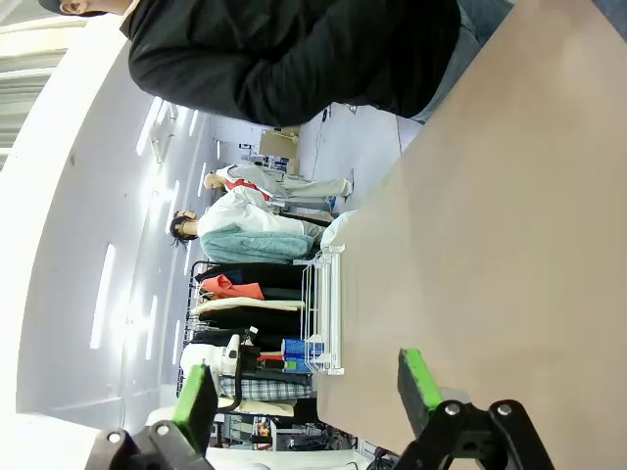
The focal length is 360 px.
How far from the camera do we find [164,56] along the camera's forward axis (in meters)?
0.512
